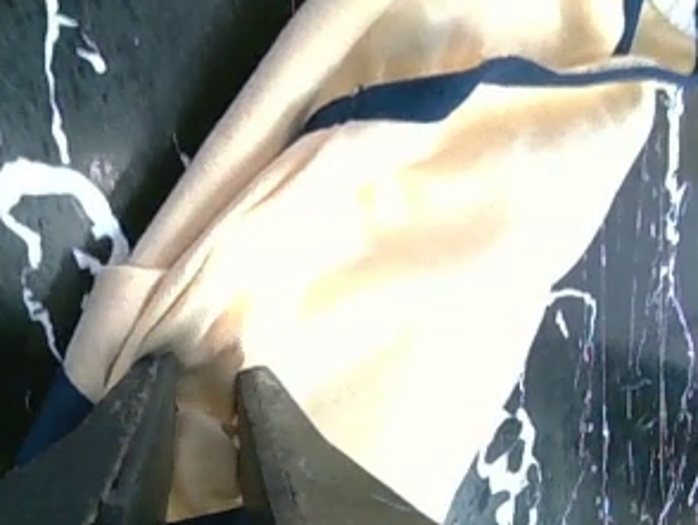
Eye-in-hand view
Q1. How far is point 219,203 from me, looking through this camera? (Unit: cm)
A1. 14.4 cm.

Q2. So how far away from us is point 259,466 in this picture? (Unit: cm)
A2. 10.2 cm.

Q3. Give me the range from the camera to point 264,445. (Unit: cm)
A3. 10.6 cm.

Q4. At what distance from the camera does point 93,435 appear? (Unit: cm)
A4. 10.4 cm.

